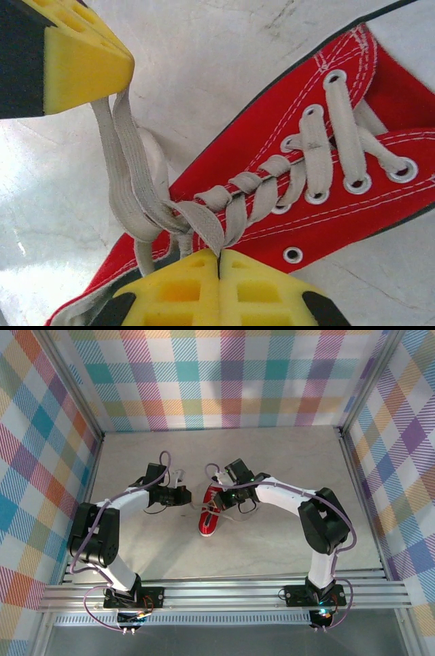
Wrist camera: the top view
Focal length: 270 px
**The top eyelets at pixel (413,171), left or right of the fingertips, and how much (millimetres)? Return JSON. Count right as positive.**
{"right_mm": 71}

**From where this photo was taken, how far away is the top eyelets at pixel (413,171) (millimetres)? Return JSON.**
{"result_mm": 96}

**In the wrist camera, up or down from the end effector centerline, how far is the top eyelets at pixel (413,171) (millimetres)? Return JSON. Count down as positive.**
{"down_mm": -27}

